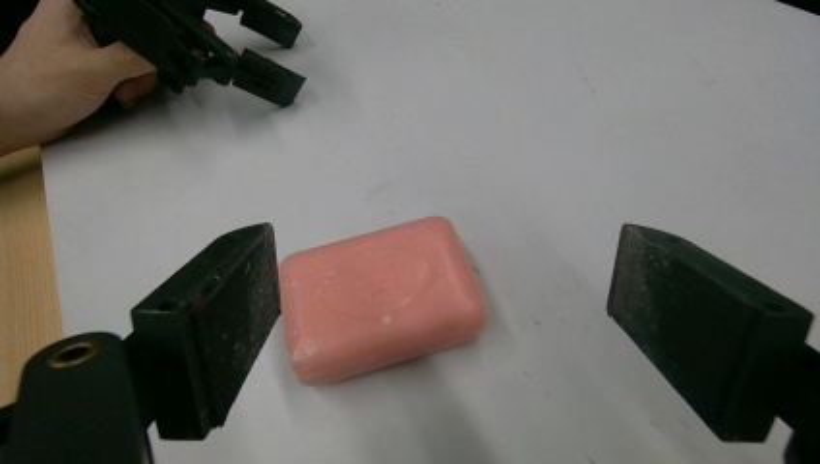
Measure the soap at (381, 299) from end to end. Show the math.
Physical size: about 7.5 cm
Endpoints: (284, 327), (474, 273)
Size in pixels = sqrt((474 - 284)^2 + (327 - 273)^2) = 198 px
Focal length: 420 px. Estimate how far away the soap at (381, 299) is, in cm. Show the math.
Distance from the camera = focal length * physical size / size in pixels = 420 * 7.5 / 198 = 15.9 cm
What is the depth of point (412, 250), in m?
0.171
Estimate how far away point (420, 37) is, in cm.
31.7
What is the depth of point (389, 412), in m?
0.161
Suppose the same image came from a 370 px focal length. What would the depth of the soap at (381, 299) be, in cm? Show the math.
Distance from the camera = focal length * physical size / size in pixels = 370 * 7.5 / 198 = 14.0 cm
